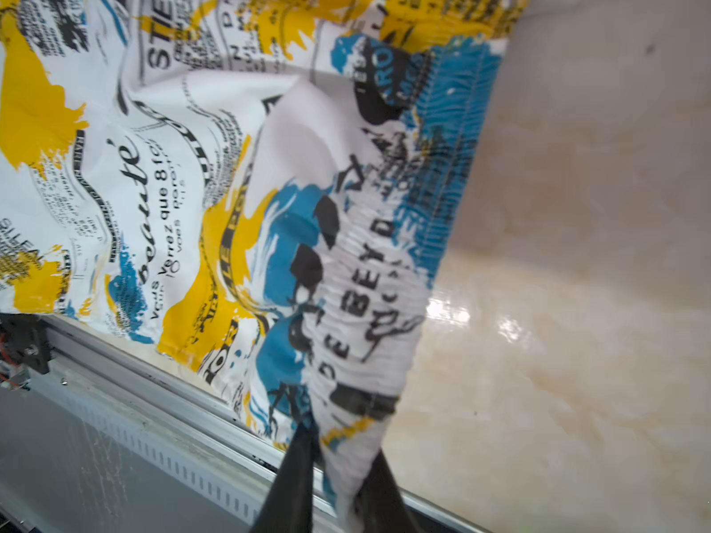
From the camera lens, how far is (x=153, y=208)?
0.169m

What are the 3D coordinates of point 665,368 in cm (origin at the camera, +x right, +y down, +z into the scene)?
(14.1, 4.4, 14.9)

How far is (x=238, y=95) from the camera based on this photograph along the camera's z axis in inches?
4.39

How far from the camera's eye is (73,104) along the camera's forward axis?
160mm

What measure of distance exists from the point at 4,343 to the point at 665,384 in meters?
0.589

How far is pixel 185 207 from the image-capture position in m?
0.159

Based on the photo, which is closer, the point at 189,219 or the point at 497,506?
the point at 189,219

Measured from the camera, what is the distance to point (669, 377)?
0.150 m

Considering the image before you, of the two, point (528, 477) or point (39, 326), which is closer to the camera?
point (528, 477)

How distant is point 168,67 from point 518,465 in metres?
0.273

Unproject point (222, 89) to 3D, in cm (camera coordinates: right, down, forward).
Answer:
(-5.3, -6.6, 11.4)

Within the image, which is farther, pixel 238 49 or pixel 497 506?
pixel 497 506

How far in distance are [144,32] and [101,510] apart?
1.870ft

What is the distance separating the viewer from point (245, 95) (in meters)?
0.110

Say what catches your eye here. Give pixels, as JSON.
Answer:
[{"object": "elastic waistband", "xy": [369, 276]}]

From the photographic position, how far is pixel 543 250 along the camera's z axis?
0.150 meters

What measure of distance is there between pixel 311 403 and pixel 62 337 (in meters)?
0.393

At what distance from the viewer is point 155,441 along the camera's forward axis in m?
0.302
